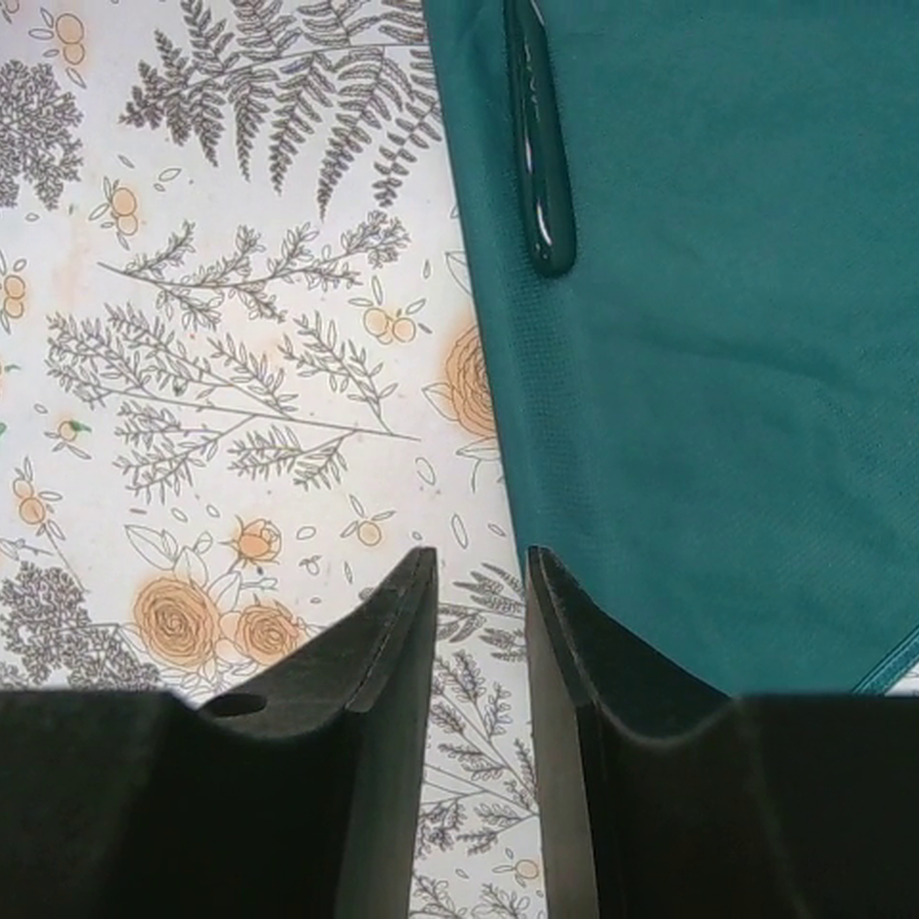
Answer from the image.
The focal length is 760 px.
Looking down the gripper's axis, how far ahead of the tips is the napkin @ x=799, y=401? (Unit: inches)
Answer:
3.3 inches
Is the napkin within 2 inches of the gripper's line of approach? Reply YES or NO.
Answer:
NO
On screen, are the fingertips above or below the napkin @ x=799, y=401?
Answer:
below
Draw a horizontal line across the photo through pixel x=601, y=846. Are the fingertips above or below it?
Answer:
above
